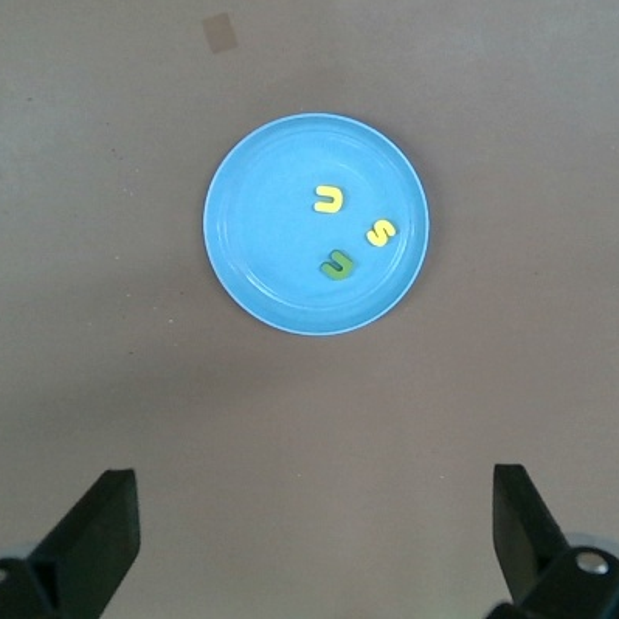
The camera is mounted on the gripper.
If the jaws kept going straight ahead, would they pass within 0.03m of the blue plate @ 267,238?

Nope

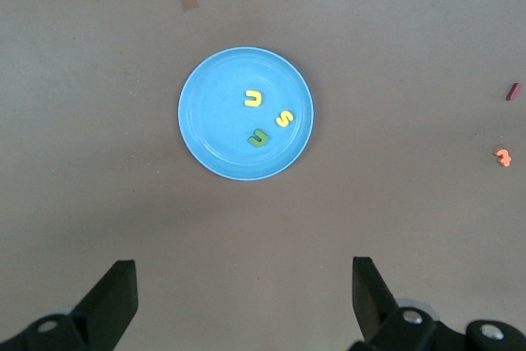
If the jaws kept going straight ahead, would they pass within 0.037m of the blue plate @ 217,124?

Nope

